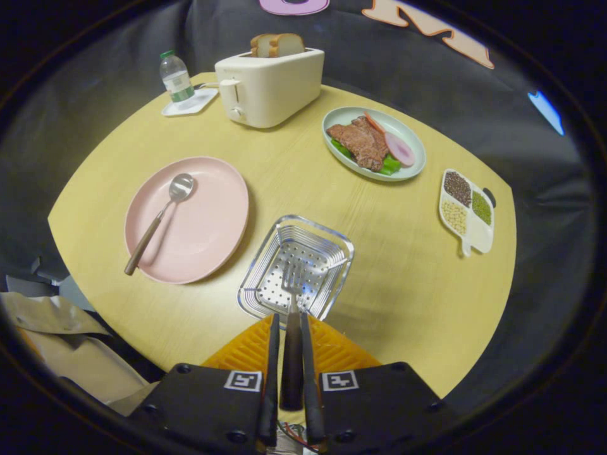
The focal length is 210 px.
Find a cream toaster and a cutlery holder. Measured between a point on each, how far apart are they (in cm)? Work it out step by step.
Cream toaster: pixel (270, 89), depth: about 24.2 cm
Cutlery holder: pixel (322, 250), depth: about 26.4 cm
Difference across the image: about 29.2 cm
Depth difference = 26.4 - 24.2 = 2.2 cm
Total distance = sqrt(difference across the image^2 + depth difference^2) = sqrt(29.2^2 + 2.2^2) = 29.3 cm
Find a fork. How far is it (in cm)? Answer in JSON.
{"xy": [292, 280], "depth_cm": 25.7}
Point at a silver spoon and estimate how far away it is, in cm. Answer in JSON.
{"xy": [159, 218], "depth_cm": 26.2}
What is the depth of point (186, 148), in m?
0.331
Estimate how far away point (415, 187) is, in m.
0.314
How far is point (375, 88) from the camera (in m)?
0.415
